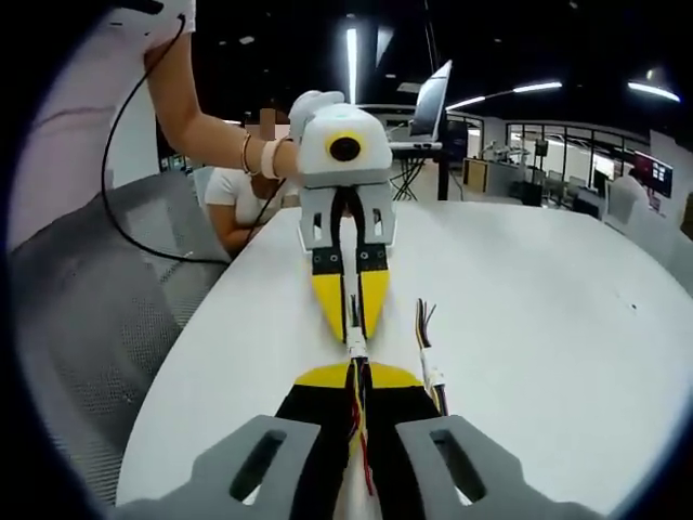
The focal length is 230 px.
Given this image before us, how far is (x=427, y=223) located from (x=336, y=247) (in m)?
0.286

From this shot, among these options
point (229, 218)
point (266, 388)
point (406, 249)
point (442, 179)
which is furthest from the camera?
point (442, 179)

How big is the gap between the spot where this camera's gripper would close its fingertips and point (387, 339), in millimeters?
52

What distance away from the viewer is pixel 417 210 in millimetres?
488

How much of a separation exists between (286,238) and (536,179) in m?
5.523

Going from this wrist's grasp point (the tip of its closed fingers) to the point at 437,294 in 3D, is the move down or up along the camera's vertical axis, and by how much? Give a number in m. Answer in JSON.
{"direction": "up", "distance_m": 0.024}

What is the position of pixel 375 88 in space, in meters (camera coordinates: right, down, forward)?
(0.434, -3.874, 3.939)

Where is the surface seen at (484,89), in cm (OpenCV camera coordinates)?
(280.7, -379.1, 326.2)

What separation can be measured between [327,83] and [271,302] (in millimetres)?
5060

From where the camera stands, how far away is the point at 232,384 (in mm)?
136

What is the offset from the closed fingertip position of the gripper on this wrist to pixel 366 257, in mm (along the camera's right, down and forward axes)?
(-3, -60, 39)

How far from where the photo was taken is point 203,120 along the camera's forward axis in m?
0.233

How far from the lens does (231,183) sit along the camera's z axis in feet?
1.917

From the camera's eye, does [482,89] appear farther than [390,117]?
No

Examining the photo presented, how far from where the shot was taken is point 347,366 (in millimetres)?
104

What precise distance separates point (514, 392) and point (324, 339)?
0.517 feet

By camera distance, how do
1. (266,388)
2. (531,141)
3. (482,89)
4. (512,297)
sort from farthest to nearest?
(531,141) > (482,89) > (512,297) > (266,388)

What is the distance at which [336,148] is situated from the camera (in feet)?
0.496

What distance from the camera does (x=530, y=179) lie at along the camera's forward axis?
373.2cm

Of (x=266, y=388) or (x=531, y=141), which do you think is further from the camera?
(x=531, y=141)

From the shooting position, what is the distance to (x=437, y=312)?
0.658 feet

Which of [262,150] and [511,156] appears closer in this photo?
[262,150]

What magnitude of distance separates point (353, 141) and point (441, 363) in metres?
0.175

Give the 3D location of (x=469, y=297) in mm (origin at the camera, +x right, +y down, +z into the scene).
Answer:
(119, 35, 215)

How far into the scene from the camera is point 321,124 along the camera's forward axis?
5.64 inches

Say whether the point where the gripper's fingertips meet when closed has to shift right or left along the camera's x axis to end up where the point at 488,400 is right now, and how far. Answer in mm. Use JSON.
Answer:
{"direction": "right", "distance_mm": 79}

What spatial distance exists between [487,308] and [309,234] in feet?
0.598
